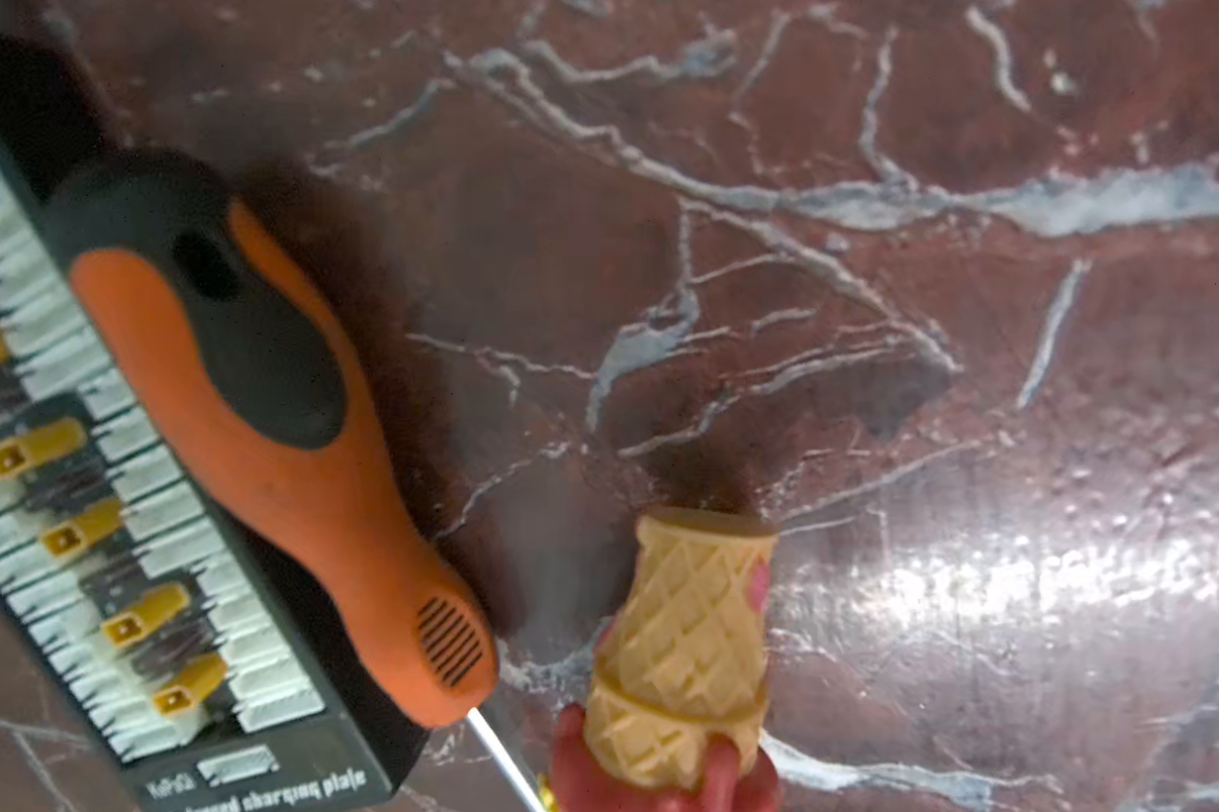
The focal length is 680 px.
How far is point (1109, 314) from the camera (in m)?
0.102
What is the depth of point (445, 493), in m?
0.133
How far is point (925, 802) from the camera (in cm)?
13.9
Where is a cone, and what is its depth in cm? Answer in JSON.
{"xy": [682, 652], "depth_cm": 10.5}
